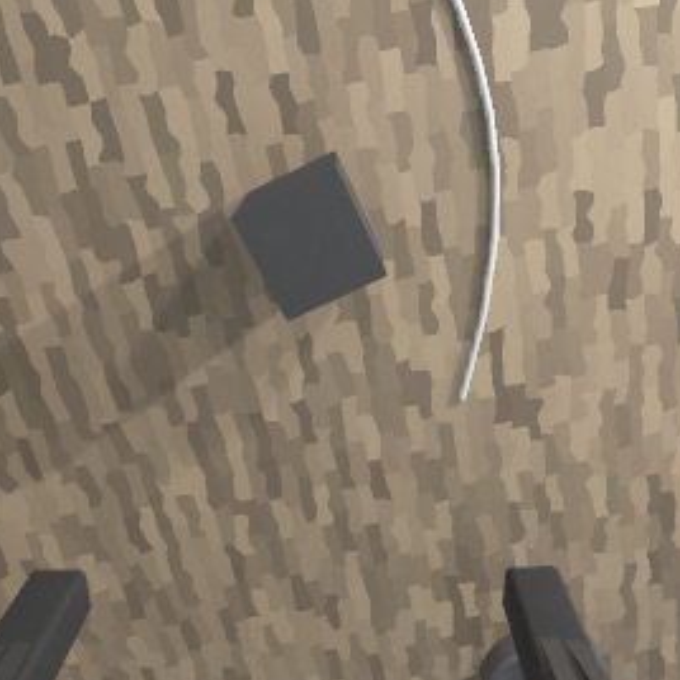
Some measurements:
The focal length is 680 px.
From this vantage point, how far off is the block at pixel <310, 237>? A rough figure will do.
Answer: I'd say 30cm.
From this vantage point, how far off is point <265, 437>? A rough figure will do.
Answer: I'd say 41cm.
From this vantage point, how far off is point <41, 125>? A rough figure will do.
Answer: I'd say 34cm.
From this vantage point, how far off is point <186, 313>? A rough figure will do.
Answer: I'd say 38cm.
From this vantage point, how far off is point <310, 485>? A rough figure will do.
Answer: I'd say 42cm.
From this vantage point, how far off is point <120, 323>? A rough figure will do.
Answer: I'd say 38cm.
